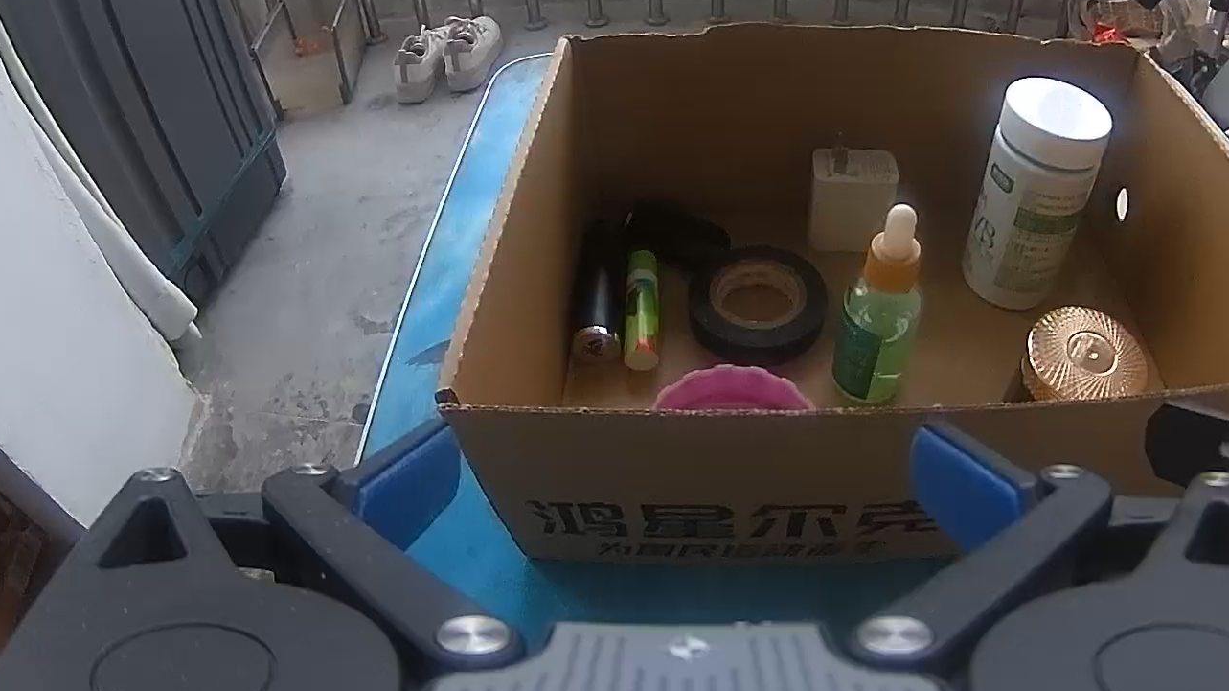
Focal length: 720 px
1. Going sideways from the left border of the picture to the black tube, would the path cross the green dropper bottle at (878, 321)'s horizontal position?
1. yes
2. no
2
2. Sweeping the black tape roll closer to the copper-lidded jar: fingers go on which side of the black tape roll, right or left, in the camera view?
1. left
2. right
1
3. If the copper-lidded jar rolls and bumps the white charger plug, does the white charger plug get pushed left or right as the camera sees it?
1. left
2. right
1
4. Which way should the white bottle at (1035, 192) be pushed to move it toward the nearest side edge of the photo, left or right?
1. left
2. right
2
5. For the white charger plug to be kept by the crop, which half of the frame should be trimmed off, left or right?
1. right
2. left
2
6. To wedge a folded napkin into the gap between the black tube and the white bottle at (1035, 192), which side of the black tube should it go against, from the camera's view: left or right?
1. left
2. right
2
